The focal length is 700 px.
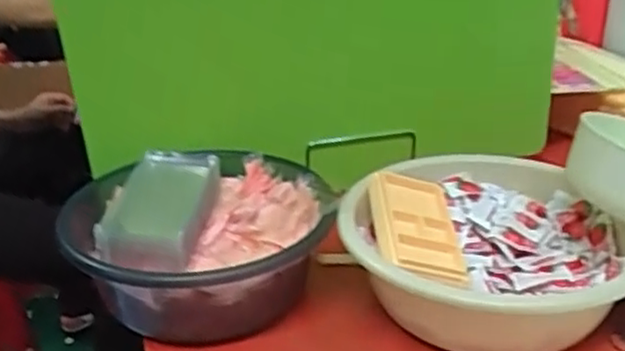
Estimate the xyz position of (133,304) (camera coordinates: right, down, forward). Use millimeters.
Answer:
(-167, 120, 644)

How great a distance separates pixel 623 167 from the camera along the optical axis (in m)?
0.640

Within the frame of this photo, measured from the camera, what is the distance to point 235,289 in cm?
60.0

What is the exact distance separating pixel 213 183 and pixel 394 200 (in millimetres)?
192

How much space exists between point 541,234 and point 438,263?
136 mm

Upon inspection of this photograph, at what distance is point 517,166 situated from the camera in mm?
760

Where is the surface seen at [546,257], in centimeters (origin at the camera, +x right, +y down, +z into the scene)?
(22.8, 8.0, 67.9)

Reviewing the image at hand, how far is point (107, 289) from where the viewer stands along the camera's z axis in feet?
2.038

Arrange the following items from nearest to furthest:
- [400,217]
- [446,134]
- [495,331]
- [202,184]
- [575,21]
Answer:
1. [495,331]
2. [400,217]
3. [202,184]
4. [446,134]
5. [575,21]

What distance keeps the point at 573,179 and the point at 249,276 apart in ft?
1.135

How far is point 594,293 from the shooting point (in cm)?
54.5

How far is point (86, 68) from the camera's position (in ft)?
2.297

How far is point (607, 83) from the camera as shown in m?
0.990

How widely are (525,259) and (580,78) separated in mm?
395

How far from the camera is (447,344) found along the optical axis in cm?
61.7

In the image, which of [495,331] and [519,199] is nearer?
[495,331]

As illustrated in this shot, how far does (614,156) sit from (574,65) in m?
0.369

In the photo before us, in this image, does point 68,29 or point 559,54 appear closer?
point 68,29

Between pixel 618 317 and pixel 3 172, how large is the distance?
1423mm

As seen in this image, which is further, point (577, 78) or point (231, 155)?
point (577, 78)

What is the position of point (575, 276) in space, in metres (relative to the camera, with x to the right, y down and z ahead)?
(0.249, 0.096, 0.657)

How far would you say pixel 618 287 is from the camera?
0.550 meters

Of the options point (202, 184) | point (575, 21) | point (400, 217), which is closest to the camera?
point (400, 217)
